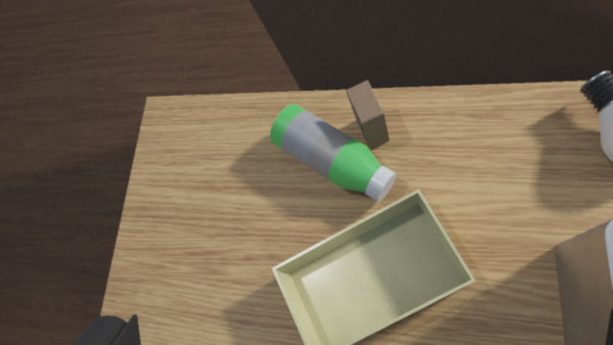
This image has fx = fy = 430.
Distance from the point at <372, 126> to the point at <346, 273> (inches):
5
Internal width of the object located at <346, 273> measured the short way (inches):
3
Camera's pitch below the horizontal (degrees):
67
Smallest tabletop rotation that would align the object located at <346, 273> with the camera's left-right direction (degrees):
26
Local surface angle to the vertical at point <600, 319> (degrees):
0
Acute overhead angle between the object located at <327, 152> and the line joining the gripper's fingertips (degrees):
37
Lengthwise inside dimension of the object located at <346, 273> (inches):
5
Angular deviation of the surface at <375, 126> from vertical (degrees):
0
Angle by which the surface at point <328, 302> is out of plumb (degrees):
90
